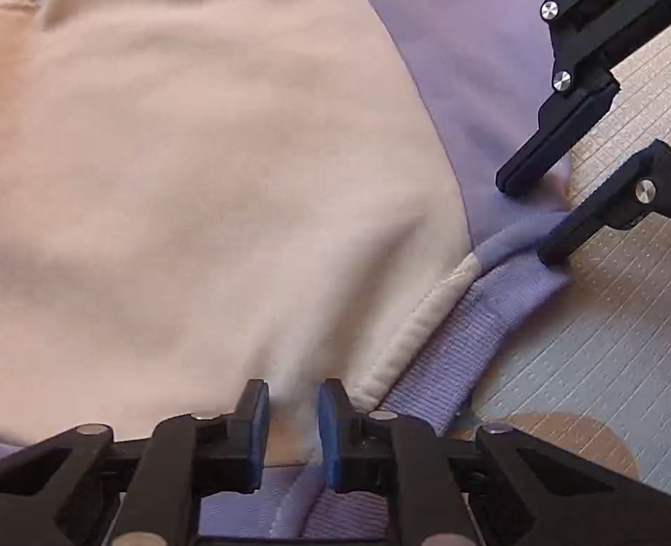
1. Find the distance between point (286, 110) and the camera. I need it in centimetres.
21.0cm
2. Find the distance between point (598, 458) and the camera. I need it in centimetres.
15.2cm
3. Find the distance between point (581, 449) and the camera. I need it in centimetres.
15.4cm
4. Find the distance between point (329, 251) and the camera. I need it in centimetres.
17.8cm
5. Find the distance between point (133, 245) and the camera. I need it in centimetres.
18.4cm
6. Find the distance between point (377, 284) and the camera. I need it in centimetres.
17.3cm
